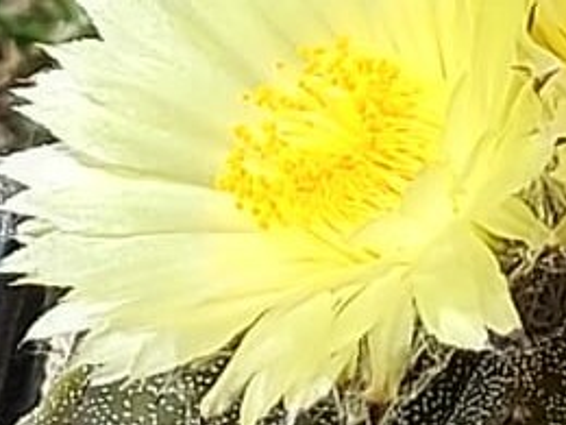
depth at the yellow flower center @ (331, 142):
27 centimeters
camera depth of the pale yellow petal @ (462, 293):
25 centimeters
